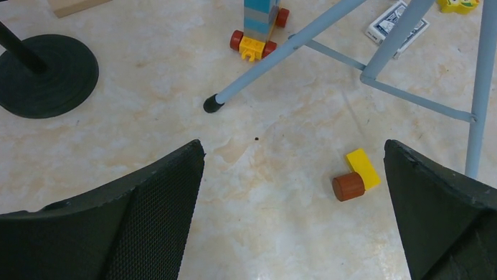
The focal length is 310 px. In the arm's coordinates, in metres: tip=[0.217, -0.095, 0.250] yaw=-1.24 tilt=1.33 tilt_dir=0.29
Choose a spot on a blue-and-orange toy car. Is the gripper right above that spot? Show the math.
Blue-and-orange toy car: pixel (259, 18)
Going straight down, the gripper lands at: (264, 213)
Offset right in the picture ≈ -0.020 m
Offset up in the picture ≈ 0.218 m
Picture right, in the arm's axes = (cos(yaw), sin(yaw)) = (cos(-1.24), sin(-1.24)) = (0.325, -0.946)
Picture up, in the arm's axes = (-sin(yaw), cos(yaw)) = (0.946, 0.325)
Move = offset right * picture right + offset up * picture up = -0.020 * (0.325, -0.946) + 0.218 * (0.946, 0.325) = (0.200, 0.090) m
Target = tip + move = (0.217, -0.095) + (0.200, 0.090) = (0.417, -0.005) m
Distance to move = sqrt(0.200^2 + 0.090^2) = 0.219 m
Lined up (within 0.02 m)? 0.219 >= 0.02, so no
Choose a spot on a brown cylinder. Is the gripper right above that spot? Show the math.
Brown cylinder: pixel (354, 179)
Going straight down, the gripper lands at: (264, 213)
Offset right in the picture ≈ 0.104 m
Offset up in the picture ≈ 0.037 m
Picture right, in the arm's axes = (cos(yaw), sin(yaw)) = (cos(-1.24), sin(-1.24)) = (0.325, -0.946)
Picture up, in the arm's axes = (-sin(yaw), cos(yaw)) = (0.946, 0.325)
Move = offset right * picture right + offset up * picture up = 0.104 * (0.325, -0.946) + 0.037 * (0.946, 0.325) = (0.069, -0.086) m
Target = tip + move = (0.217, -0.095) + (0.069, -0.086) = (0.286, -0.181) m
Distance to move = sqrt(0.069^2 + (-0.086)^2) = 0.110 m
Lined up (within 0.02 m)? 0.110 >= 0.02, so no
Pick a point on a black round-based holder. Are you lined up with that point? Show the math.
Black round-based holder: pixel (44, 76)
Going straight down, the gripper lands at: (264, 213)
Offset right in the picture ≈ -0.270 m
Offset up in the picture ≈ 0.144 m
Picture right, in the arm's axes = (cos(yaw), sin(yaw)) = (cos(-1.24), sin(-1.24)) = (0.325, -0.946)
Picture up, in the arm's axes = (-sin(yaw), cos(yaw)) = (0.946, 0.325)
Move = offset right * picture right + offset up * picture up = -0.270 * (0.325, -0.946) + 0.144 * (0.946, 0.325) = (0.048, 0.302) m
Target = tip + move = (0.217, -0.095) + (0.048, 0.302) = (0.265, 0.207) m
Distance to move = sqrt(0.048^2 + 0.302^2) = 0.306 m
Lined up (within 0.02 m)? 0.306 >= 0.02, so no
